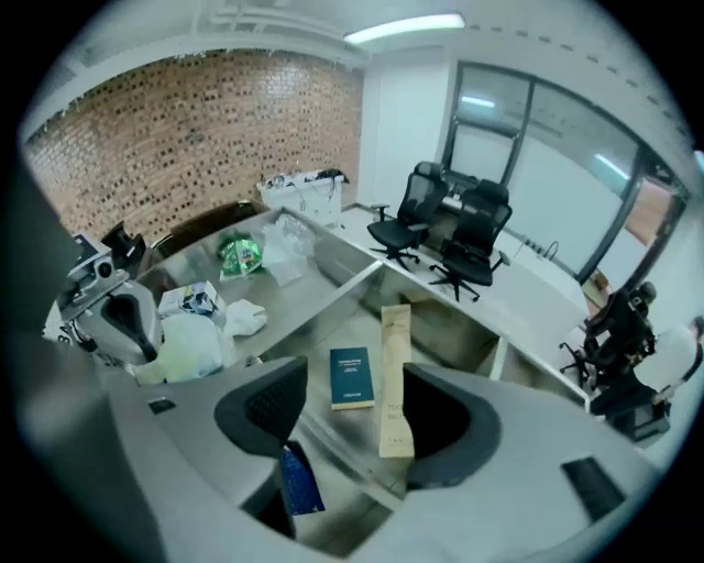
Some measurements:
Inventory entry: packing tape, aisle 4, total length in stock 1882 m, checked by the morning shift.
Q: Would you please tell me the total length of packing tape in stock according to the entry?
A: The total length of packing tape in stock is 1882 m.
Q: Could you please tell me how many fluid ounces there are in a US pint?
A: There are 16 US fluid ounces in a US pint.
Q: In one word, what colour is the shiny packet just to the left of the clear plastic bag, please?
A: Green
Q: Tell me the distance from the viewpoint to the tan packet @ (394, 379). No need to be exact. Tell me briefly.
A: Roughly 0.2m from the viewpoint.
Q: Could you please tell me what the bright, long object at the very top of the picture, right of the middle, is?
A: It is a ceiling light that is switched on.
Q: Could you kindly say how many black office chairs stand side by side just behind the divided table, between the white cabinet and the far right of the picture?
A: Two chairs.
